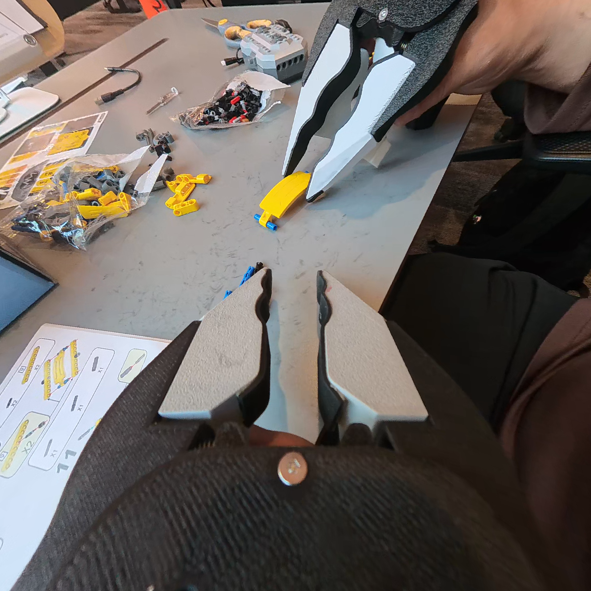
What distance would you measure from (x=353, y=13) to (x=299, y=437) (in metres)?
0.263

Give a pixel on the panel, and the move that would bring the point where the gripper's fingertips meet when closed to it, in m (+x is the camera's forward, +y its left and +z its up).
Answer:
(283, 197), offset (0.052, 0.010, 0.066)

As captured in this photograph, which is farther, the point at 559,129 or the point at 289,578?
the point at 559,129

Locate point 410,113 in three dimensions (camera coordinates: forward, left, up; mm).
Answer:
(183, -85, 134)

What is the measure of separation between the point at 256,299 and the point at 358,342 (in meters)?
0.045

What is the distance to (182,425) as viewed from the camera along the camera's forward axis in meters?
0.061

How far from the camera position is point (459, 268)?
25.7 cm

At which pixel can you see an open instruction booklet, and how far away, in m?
(48, 399), 0.164 m

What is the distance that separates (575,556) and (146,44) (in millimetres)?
861

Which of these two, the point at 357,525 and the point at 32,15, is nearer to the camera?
the point at 357,525

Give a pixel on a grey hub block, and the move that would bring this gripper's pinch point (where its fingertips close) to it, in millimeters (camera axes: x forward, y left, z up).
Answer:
(272, 51), offset (149, 28, 282)

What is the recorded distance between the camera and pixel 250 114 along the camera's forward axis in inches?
11.39

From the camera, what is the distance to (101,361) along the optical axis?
17.2cm

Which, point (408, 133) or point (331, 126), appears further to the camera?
point (408, 133)

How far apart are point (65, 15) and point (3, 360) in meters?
1.970

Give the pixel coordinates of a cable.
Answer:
[110,97]

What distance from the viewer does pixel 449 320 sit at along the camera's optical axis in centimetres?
23.3

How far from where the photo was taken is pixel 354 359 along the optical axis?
0.258 feet

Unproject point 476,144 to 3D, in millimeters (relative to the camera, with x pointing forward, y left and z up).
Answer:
(1173, -858, 714)

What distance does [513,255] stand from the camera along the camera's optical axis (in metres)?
0.647

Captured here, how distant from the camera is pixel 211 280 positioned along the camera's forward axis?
7.58 inches
